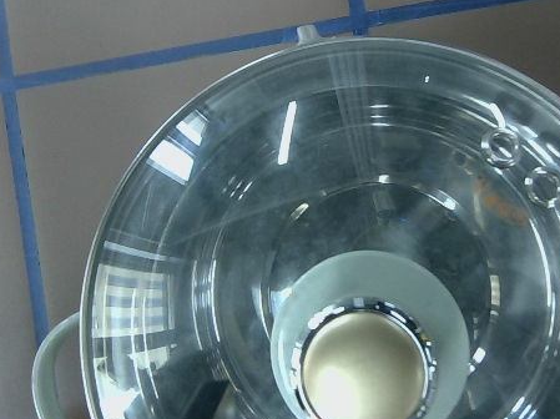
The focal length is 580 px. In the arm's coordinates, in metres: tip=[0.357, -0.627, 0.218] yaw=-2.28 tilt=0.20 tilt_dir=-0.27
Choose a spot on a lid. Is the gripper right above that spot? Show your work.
Lid: at (418, 313)
Spot straight below the gripper: (406, 382)
Offset right in the picture ≈ 0.004 m
Offset up in the picture ≈ 0.018 m
Picture right, in the arm's axes = (cos(yaw), sin(yaw)) = (cos(-2.28), sin(-2.28)) = (-0.651, -0.759)
Picture up, in the arm's axes = (-sin(yaw), cos(yaw)) = (0.759, -0.651)
Move = offset right × picture right + offset up × picture up = 0.004 × (-0.651, -0.759) + 0.018 × (0.759, -0.651) = (0.011, -0.015) m
New position = tip + move = (0.357, -0.627) + (0.011, -0.015) = (0.368, -0.642) m
Distance to move = √(0.011² + (-0.015)²) = 0.019 m
Lined up (within 0.02 m)? 0.019 < 0.02, so yes
